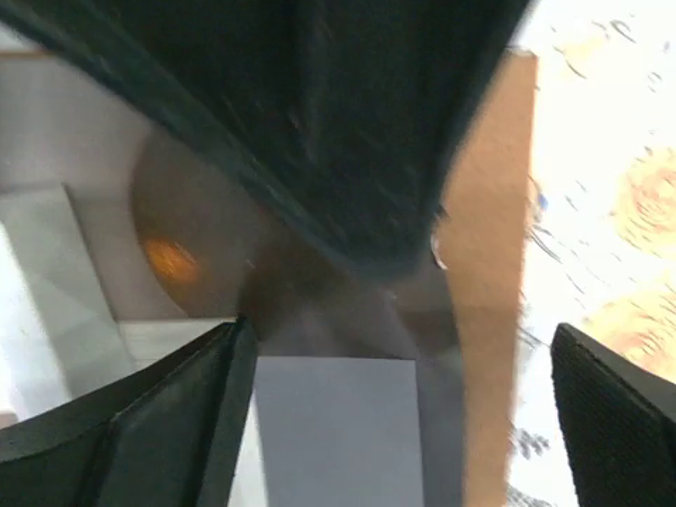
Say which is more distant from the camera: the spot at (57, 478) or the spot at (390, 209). the spot at (390, 209)
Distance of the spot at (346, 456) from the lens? 17 cm
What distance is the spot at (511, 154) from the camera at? 14 cm
